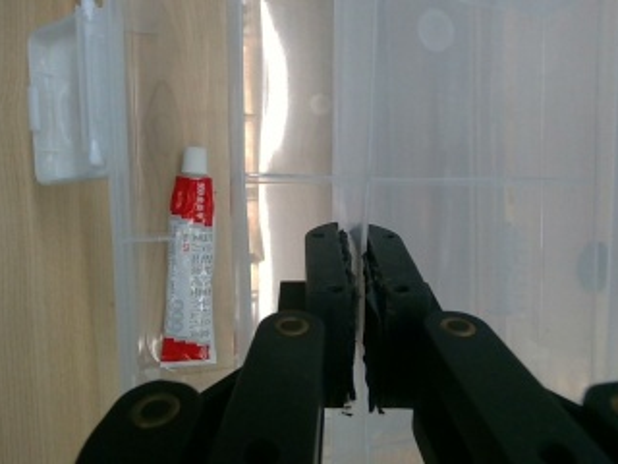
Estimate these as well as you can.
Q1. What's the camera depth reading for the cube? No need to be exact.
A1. cube not visible

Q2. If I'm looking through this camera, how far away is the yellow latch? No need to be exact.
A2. not in the image

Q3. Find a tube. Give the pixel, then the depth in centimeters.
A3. [192, 261], 22 cm

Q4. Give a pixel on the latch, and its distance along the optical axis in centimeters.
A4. [68, 99], 18 cm

